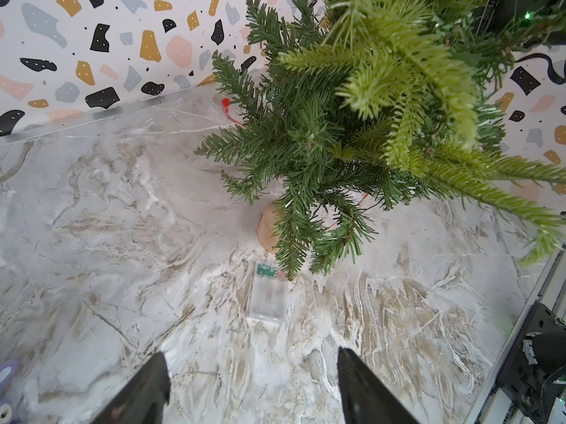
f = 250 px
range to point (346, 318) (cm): 38.5
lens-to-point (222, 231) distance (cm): 39.1
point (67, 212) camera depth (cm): 32.8
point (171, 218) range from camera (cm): 37.3
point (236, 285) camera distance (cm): 35.5
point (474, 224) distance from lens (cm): 58.5
